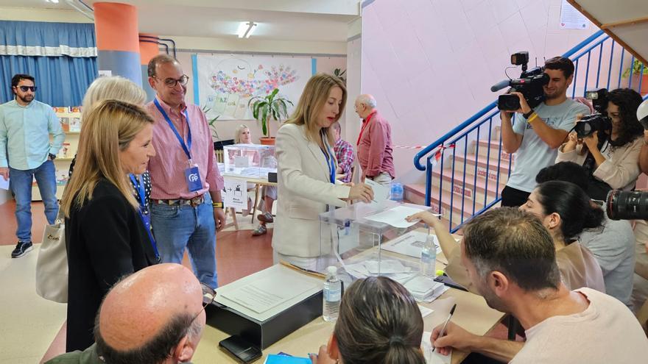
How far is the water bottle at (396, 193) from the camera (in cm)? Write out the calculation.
Edge pixels: (397, 182), (397, 201)
Physical size across the line of sight ≈ 26.2 cm
Apparent size = 201 − 182 = 19 px
Focal length ≈ 420 px
Depth = focal length × physical size / apparent size = 420 × 26.2 / 19 = 579.2 cm
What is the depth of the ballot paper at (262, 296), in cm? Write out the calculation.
Edge pixels: (214, 300), (323, 281)
Physical size across the line of sight ≈ 39.0 cm
Apparent size = √((323 − 214)² + (300 − 281)²) = 111 px
Depth = focal length × physical size / apparent size = 420 × 39.0 / 111 = 147.6 cm
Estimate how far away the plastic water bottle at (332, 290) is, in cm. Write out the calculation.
Edge pixels: (334, 266), (329, 322)
Physical size across the line of sight ≈ 19.5 cm
Apparent size = √((334 − 329)² + (322 − 266)²) = 56 px
Depth = focal length × physical size / apparent size = 420 × 19.5 / 56 = 146.2 cm
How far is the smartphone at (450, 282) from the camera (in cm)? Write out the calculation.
Edge pixels: (436, 277), (468, 291)
Physical size across the line of sight ≈ 14.5 cm
Apparent size = √((468 − 436)² + (291 − 277)²) = 35 px
Depth = focal length × physical size / apparent size = 420 × 14.5 / 35 = 174.0 cm
